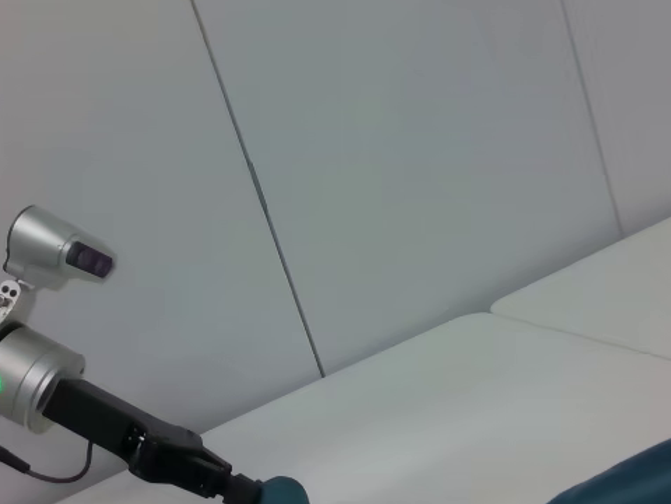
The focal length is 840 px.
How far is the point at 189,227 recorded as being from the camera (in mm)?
806

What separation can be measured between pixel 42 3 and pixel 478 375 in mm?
497

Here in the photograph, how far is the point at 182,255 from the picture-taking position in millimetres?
806

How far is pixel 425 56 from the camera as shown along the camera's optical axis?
87.4 centimetres

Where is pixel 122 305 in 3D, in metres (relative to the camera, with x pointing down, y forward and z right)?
(0.051, 0.791, -0.201)

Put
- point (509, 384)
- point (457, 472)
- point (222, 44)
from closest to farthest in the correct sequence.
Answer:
1. point (457, 472)
2. point (509, 384)
3. point (222, 44)

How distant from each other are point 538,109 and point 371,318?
291 mm

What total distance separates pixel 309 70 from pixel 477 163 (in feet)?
0.689

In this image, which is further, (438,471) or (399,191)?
(399,191)

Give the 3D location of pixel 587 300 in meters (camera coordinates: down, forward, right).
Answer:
(0.046, 0.819, 0.239)

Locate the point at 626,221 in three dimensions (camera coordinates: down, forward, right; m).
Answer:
(-0.034, 0.983, 0.330)

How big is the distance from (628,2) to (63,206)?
641 mm

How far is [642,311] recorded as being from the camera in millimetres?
754

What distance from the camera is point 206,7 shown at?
786 millimetres

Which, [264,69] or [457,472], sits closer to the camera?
[457,472]

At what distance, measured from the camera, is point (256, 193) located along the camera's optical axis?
827 mm

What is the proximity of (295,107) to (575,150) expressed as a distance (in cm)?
32.7

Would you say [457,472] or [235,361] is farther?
[235,361]

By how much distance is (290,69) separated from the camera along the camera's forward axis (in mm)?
824

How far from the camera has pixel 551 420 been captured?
0.617 meters

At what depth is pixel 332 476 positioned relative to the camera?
64.3 cm

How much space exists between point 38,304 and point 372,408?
12.37 inches

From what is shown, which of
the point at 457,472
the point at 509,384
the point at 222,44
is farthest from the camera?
the point at 222,44
